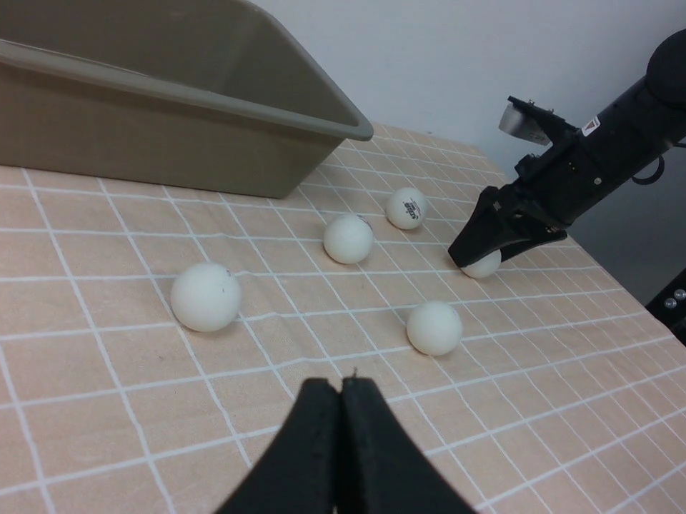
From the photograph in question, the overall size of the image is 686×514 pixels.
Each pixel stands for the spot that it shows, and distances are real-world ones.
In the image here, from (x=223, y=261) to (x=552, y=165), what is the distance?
0.898 feet

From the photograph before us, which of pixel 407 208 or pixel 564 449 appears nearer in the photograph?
pixel 564 449

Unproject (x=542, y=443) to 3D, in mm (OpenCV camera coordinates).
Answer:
(140, 132, 459)

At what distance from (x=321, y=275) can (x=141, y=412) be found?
0.202m

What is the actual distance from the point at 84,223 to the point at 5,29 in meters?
0.221

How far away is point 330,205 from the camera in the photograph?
0.577m

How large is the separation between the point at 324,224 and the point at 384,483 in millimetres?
465

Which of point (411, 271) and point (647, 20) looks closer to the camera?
point (411, 271)

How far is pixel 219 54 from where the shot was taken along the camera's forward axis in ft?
1.994

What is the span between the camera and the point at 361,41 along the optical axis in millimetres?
712

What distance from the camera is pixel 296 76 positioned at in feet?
1.871

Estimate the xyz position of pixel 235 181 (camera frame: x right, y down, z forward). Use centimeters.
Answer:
(-8.1, -5.7, 48.5)

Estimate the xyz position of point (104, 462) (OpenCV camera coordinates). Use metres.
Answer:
(-0.101, 0.088, 0.272)

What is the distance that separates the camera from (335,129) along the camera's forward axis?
46.5cm

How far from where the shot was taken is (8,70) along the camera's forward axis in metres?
0.331

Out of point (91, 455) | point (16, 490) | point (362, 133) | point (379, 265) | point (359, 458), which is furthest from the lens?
point (379, 265)

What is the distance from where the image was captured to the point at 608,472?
1.557 feet

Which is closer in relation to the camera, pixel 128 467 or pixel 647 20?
pixel 128 467

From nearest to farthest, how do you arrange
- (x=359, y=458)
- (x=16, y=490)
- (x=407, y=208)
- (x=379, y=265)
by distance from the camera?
(x=359, y=458), (x=16, y=490), (x=379, y=265), (x=407, y=208)

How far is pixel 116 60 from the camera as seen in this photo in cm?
56.1

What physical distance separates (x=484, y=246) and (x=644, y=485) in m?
0.220

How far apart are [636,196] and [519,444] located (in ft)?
3.104

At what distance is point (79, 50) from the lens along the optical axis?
539 millimetres
